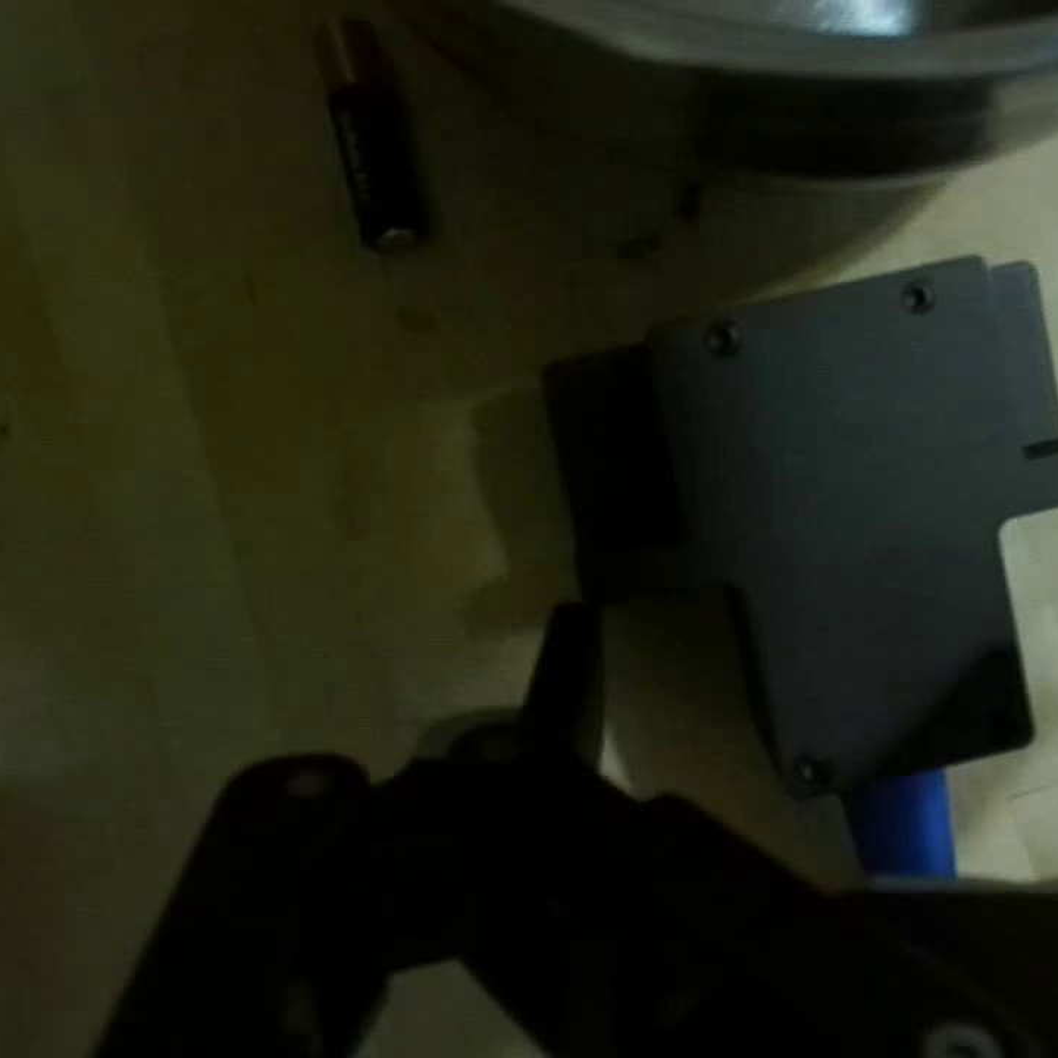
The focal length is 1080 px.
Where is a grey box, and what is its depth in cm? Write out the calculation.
Pixel: (861, 498)
Edges: (796, 294), (903, 774)
Apparent span = √((903 - 796)² + (774 - 294)²) = 492 px
Real span ≈ 8.6 cm
Depth = focal length × real span / apparent span = 1080 × 8.6 / 492 = 18.9 cm
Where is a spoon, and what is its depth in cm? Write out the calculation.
Pixel: (905, 823)
Edges: (850, 833), (951, 822)
Apparent span = √((951 - 850)² + (833 - 822)²) = 102 px
Real span ≈ 1.9 cm
Depth = focal length × real span / apparent span = 1080 × 1.9 / 102 = 20.1 cm
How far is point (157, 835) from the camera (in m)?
0.224
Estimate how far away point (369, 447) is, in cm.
23.3
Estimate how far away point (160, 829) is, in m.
0.225
